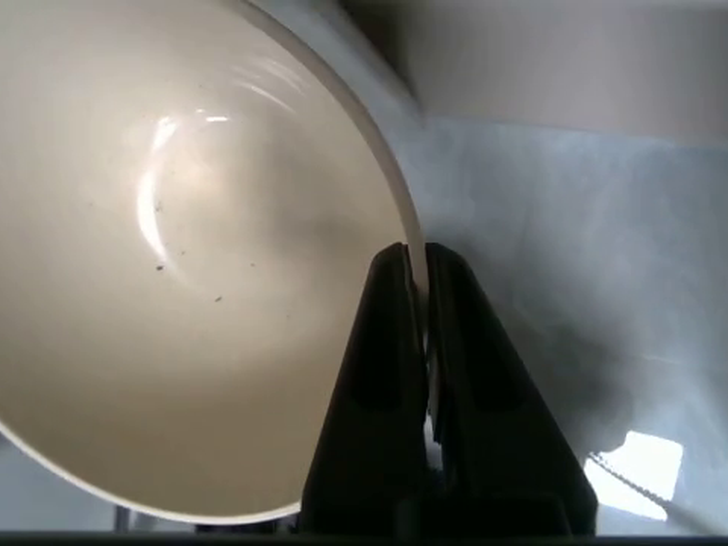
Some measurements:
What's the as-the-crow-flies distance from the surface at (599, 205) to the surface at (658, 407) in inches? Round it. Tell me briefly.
The distance is about 11 inches.
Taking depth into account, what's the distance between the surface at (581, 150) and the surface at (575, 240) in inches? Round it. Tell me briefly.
roughly 5 inches
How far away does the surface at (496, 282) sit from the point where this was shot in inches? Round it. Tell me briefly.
Its depth is about 27 inches.
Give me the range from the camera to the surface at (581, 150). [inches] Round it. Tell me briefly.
The depth is 25 inches.
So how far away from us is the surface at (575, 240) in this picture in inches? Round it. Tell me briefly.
Its depth is about 26 inches.
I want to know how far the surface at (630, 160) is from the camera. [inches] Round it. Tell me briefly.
Its depth is about 25 inches.
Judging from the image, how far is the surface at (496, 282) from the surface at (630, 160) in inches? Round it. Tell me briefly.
Somewhere around 9 inches.
